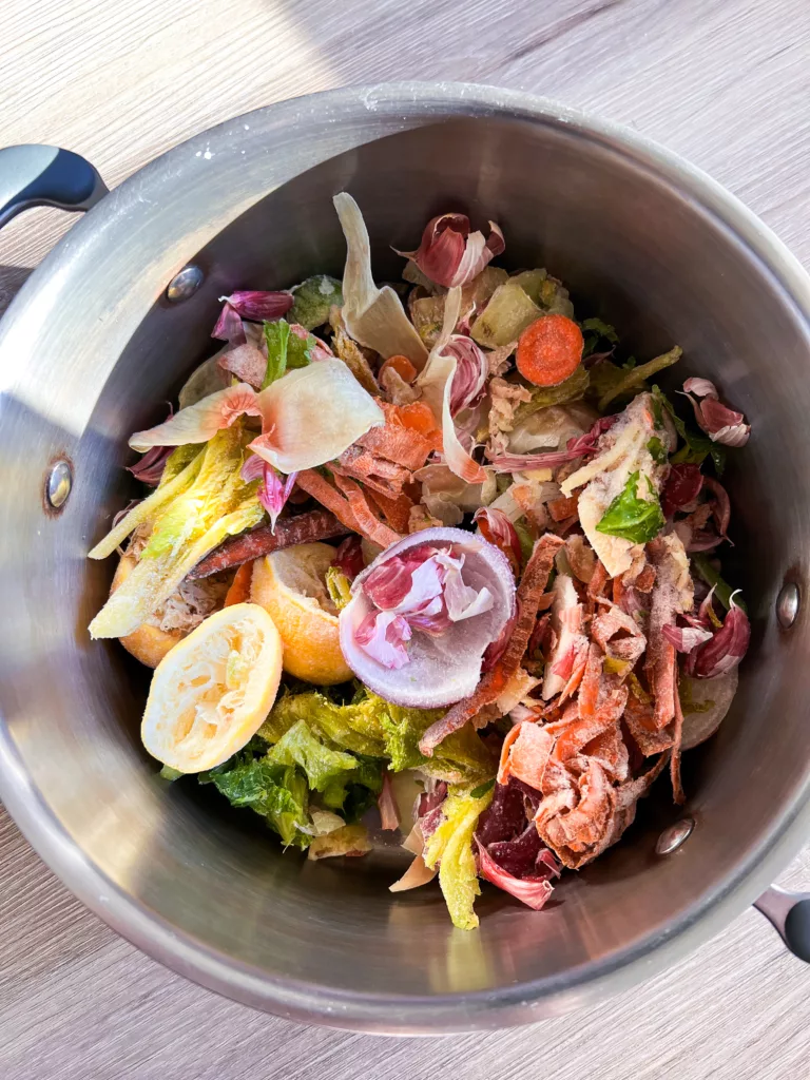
> What is the true length of the squeezed lemon half at (214, 688), not its size in pixels?
6.0 centimetres
> Edge to edge, how wide is the red onion slice at (440, 647)?
6.2 centimetres
> Okay, and how long is the green vegetable scrap at (180, 529)?
8.6 centimetres
> what is distance of the carrot slice at (550, 350) to the camera
38.9 centimetres
> What's the distance to the squeezed lemon half at (214, 688) from the camera position?
37.3 centimetres
